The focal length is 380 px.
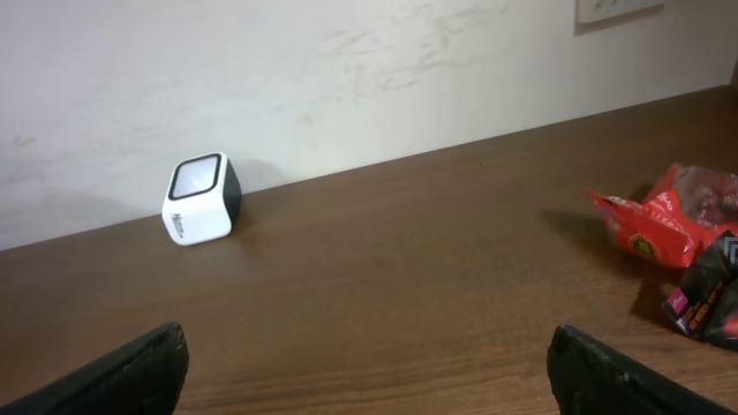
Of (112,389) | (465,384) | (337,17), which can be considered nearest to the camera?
(112,389)

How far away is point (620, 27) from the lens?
0.551m

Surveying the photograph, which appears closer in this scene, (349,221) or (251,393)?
(251,393)

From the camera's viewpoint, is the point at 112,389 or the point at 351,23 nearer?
the point at 112,389

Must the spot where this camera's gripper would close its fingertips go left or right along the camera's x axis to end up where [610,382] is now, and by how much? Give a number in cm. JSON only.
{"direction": "right", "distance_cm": 4.7}

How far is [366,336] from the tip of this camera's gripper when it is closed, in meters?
0.236

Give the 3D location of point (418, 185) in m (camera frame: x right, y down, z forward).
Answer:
(0.074, -0.030, 0.532)

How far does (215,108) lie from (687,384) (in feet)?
2.036

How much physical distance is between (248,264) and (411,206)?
21.6cm

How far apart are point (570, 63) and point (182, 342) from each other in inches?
25.66

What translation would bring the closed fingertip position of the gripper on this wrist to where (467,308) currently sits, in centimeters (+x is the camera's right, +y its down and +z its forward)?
(8.7, 5.2, 22.4)

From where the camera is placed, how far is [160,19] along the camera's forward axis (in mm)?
524

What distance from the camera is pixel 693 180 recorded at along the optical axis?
322mm

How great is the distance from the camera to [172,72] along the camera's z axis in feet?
1.828

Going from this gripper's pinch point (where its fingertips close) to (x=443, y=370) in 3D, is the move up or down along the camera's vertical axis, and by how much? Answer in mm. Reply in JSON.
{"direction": "down", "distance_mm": 86}

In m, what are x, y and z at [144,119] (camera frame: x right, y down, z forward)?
(-0.350, -0.138, 0.589)

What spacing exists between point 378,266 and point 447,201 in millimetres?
141

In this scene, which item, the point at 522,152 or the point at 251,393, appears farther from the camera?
the point at 522,152

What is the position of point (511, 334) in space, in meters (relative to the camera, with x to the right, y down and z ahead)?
(0.112, 0.099, 0.286)

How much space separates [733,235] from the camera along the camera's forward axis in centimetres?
26.7

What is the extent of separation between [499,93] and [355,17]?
0.824ft

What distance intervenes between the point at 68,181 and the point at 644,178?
85.2 cm

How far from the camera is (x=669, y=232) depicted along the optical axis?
10.56 inches

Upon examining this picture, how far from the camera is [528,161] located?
1.701ft

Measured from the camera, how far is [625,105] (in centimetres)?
60.5

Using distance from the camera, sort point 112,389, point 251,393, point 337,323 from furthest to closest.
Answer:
point 337,323 > point 251,393 > point 112,389

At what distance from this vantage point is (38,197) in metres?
0.646
